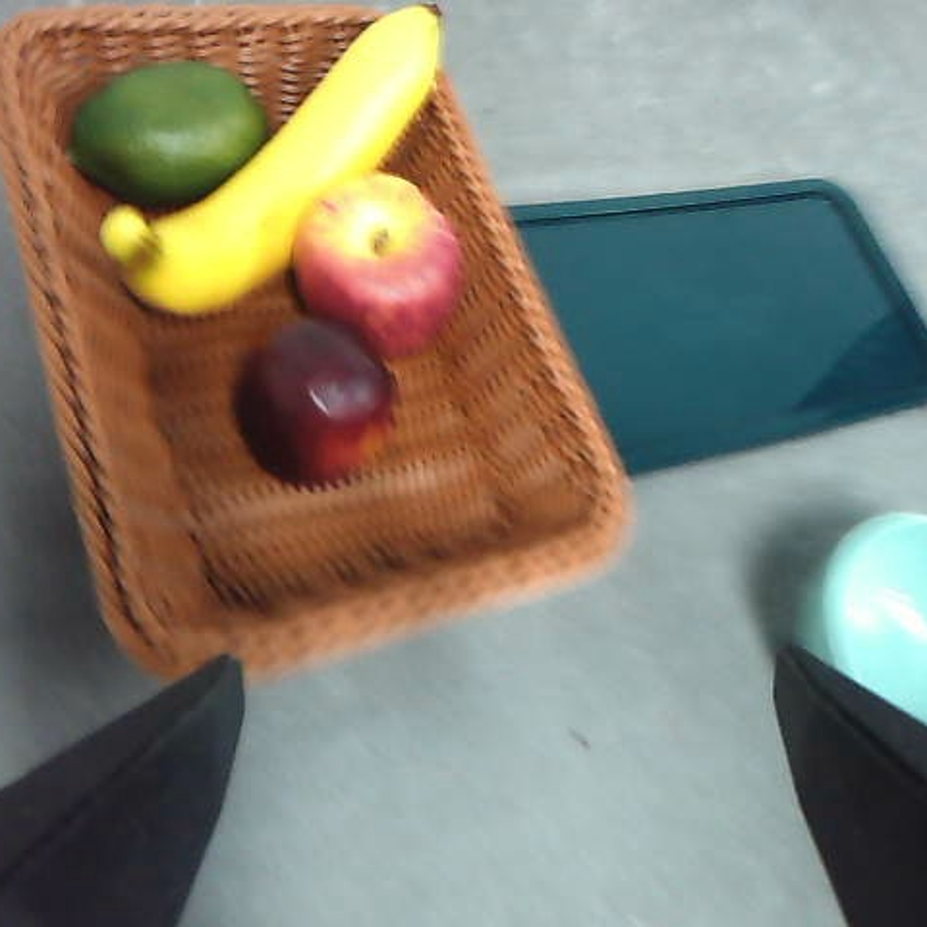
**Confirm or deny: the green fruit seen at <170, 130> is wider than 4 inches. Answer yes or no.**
No

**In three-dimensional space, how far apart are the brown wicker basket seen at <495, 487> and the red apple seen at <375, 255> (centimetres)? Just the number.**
11.4

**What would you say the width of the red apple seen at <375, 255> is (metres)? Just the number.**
0.069

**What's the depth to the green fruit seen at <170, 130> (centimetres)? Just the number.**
36.7

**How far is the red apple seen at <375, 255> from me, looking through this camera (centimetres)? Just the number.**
35.3

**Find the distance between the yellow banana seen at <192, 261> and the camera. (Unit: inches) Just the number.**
13.2

